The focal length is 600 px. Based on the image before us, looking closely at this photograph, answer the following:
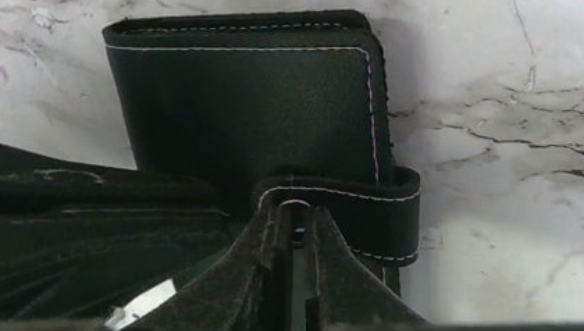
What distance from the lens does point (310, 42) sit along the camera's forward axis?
13.5 centimetres

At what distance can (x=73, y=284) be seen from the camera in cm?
13.6

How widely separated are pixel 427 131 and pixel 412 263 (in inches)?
1.66

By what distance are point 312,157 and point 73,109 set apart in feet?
0.295

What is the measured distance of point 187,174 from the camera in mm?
167

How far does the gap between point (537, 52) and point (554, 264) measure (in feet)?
0.184

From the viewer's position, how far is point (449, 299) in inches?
6.66

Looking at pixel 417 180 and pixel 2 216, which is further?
pixel 417 180

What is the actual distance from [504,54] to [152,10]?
3.64 inches

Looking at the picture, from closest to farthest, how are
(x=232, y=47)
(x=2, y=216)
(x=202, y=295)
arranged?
(x=202, y=295)
(x=2, y=216)
(x=232, y=47)

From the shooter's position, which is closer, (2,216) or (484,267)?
(2,216)

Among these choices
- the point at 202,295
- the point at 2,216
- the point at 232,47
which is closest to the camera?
the point at 202,295

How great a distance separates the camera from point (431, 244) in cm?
16.2

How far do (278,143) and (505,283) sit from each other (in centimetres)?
7.0

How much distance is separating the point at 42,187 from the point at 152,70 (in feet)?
0.135

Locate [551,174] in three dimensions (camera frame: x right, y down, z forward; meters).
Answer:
(0.060, 0.002, 0.138)

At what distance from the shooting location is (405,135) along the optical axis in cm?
14.9

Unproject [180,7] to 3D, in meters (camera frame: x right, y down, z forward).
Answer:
(-0.029, -0.042, 0.159)

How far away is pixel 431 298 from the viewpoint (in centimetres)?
17.2

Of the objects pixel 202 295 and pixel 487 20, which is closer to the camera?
pixel 202 295

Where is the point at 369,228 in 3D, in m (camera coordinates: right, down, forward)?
(0.019, 0.016, 0.150)

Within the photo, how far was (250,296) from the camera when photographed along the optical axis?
0.296 ft

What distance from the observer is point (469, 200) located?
15.1 cm
